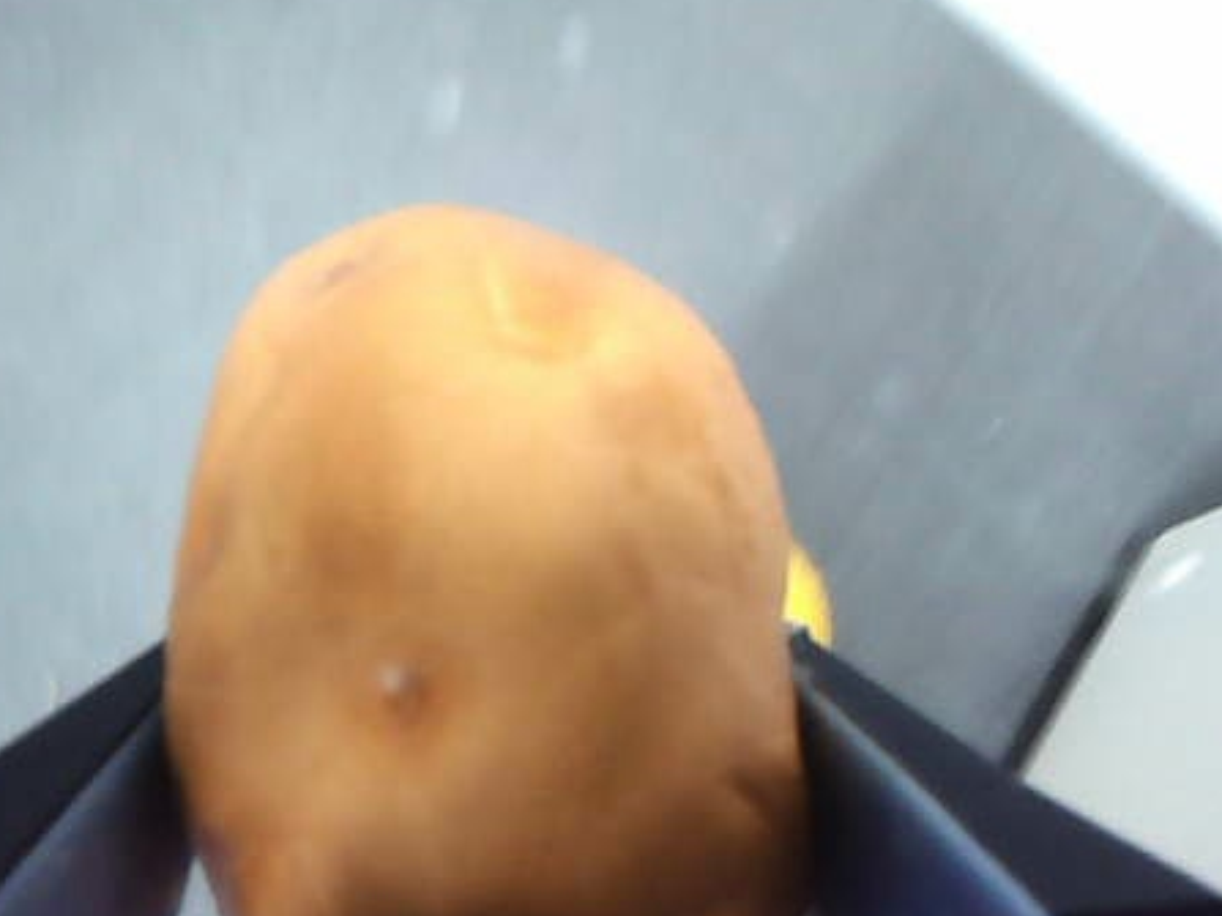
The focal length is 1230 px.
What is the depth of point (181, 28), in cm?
44.8
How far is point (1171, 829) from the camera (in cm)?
32.9
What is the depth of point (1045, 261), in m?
0.556
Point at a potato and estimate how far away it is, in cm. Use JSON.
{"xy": [487, 611], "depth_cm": 8.5}
